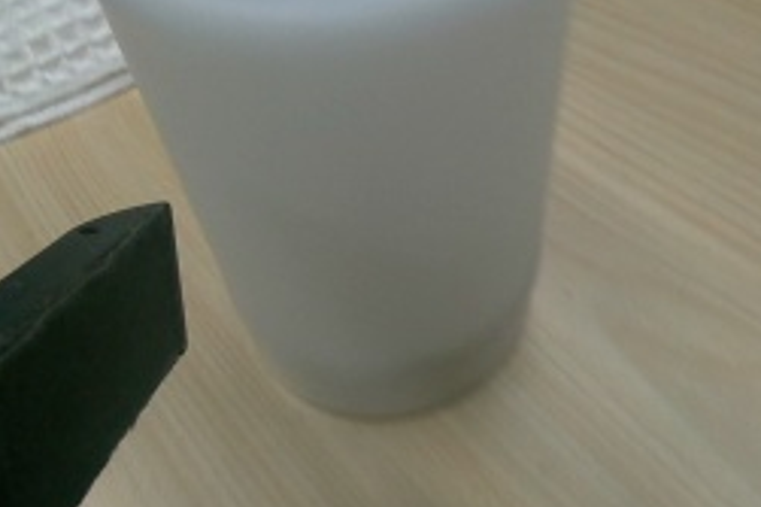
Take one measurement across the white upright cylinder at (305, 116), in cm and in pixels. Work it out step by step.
Actual size ≈ 7.5 cm
Edges: (153, 116), (556, 116)
Apparent size = 556 - 153 = 403 px
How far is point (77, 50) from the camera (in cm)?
25.8
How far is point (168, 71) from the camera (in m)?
0.102
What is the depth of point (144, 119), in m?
0.248
